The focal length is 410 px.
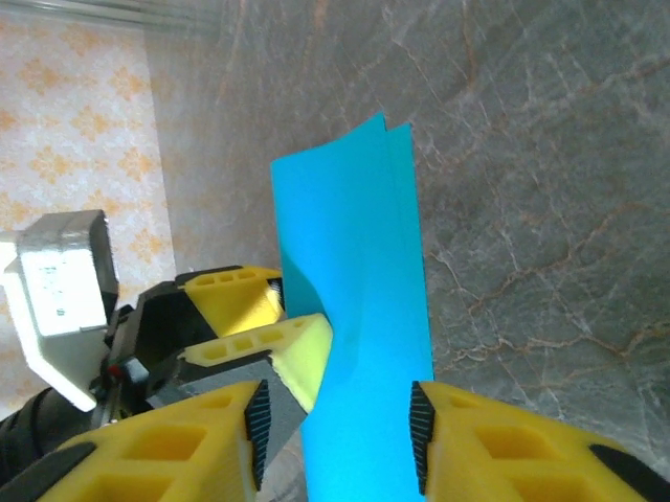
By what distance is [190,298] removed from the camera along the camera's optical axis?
225 mm

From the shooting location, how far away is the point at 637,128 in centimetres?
8.5

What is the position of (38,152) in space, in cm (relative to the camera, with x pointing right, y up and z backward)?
(-47.0, 14.9, -63.3)

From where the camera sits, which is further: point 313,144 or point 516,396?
point 313,144

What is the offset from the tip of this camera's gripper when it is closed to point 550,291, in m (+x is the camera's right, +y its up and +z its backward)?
(0.055, 0.024, -0.013)

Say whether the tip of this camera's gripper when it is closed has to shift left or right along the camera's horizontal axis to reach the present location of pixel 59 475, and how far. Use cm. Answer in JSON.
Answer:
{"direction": "left", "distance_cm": 4.0}

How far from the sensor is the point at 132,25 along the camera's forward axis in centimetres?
70.3

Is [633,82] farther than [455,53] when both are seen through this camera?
No

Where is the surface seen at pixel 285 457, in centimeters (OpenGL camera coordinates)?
(-4.1, -15.9, -30.8)

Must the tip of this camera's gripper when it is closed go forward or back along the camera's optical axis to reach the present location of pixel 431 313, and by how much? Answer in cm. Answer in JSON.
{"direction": "forward", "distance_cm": 5.3}

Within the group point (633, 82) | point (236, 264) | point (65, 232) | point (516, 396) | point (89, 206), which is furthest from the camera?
point (89, 206)

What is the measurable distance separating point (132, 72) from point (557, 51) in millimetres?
781

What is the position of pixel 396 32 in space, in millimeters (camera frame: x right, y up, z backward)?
(20, 76, -144)

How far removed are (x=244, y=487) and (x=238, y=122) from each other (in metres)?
0.271

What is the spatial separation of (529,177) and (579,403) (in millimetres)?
59

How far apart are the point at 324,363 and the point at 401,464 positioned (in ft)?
0.174

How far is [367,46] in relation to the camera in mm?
159

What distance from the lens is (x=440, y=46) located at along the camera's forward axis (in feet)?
0.418

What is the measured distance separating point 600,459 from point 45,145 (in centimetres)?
78.9

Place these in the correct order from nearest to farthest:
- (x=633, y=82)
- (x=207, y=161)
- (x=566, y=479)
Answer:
1. (x=566, y=479)
2. (x=633, y=82)
3. (x=207, y=161)

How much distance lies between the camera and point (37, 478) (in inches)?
2.25

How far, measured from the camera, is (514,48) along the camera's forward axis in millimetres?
106

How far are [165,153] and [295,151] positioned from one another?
0.455 meters

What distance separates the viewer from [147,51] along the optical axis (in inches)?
25.61

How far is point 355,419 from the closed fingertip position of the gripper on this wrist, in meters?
0.108

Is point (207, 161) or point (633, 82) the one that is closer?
point (633, 82)

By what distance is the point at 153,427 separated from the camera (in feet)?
0.232
